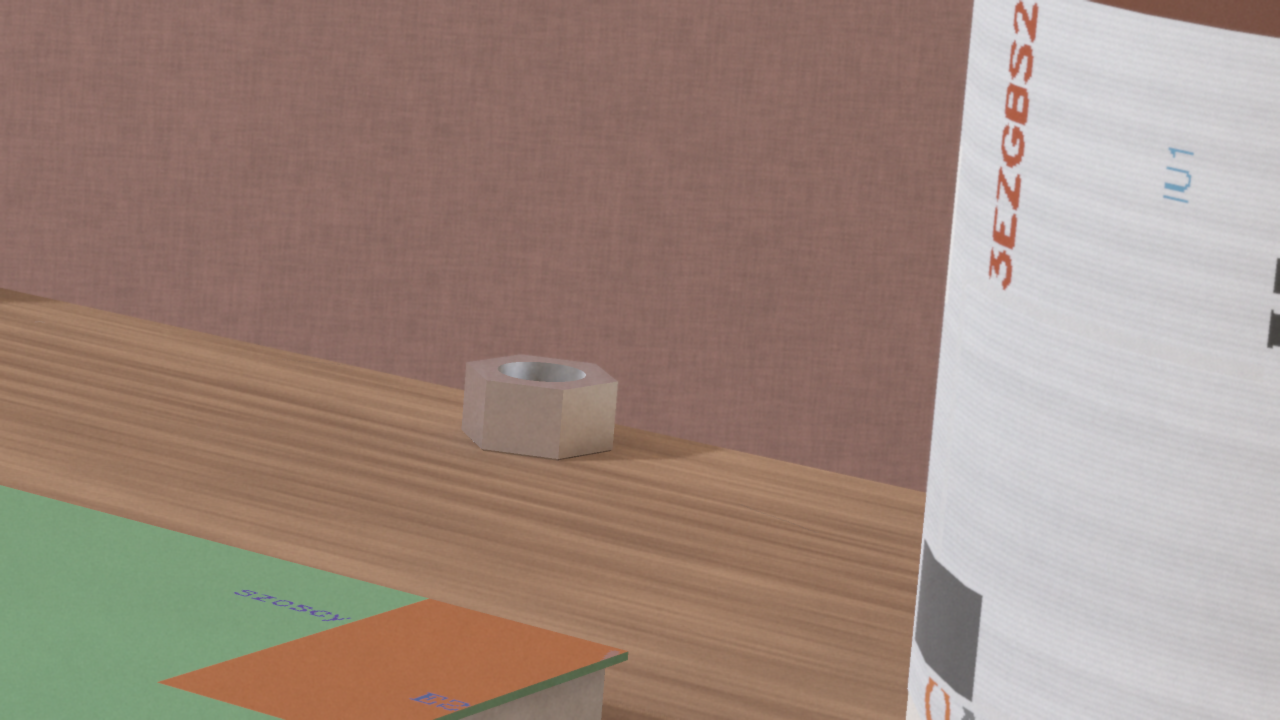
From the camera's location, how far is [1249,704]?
29.0cm

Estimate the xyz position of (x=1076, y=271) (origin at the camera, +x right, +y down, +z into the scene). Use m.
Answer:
(0.032, -0.007, 0.298)

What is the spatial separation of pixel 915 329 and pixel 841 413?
78 millimetres

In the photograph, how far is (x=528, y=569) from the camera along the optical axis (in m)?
0.509

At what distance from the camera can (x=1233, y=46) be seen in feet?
0.933

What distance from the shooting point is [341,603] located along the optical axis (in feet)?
1.460

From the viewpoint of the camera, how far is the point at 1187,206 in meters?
0.289

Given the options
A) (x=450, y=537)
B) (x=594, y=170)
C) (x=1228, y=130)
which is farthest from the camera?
(x=594, y=170)

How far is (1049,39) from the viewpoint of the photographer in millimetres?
300

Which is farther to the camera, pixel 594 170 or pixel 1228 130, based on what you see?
pixel 594 170

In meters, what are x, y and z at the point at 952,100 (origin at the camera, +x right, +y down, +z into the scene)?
(0.215, -0.179, 2.792)

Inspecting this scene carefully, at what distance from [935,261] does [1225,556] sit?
2533 millimetres

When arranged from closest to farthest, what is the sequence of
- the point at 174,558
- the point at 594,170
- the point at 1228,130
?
1. the point at 1228,130
2. the point at 174,558
3. the point at 594,170

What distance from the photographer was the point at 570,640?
1.437ft

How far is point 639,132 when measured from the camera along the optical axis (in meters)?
2.762

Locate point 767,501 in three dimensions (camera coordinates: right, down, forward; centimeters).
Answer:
(1.7, 1.9, 55.3)

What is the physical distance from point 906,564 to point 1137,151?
0.238 meters

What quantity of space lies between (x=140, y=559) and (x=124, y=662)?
0.131 feet

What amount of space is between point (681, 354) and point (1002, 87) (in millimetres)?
2495

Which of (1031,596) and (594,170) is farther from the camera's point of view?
(594,170)

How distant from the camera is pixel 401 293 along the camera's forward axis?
2.761m

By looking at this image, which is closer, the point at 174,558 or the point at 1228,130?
the point at 1228,130

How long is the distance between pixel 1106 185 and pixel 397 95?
2.449 metres
